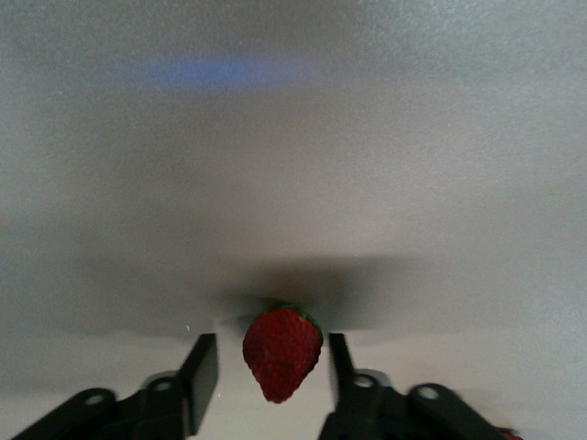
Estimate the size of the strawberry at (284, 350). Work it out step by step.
True span ~ 3.1 cm
Edge pixels: (252, 369), (320, 331)
Apparent span = sqrt((320 - 252)**2 + (369 - 331)**2) = 78 px
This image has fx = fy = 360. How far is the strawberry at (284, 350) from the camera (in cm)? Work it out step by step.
Distance from the camera = focal length * true span / apparent span = 360 * 3.1 / 78 = 14.3 cm
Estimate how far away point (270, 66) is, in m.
0.10
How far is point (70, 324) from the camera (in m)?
0.16
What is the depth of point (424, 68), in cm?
9.8
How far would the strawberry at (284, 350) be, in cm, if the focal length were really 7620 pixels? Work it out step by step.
Distance from the camera = focal length * true span / apparent span = 7620 * 3.1 / 78 = 302.8 cm
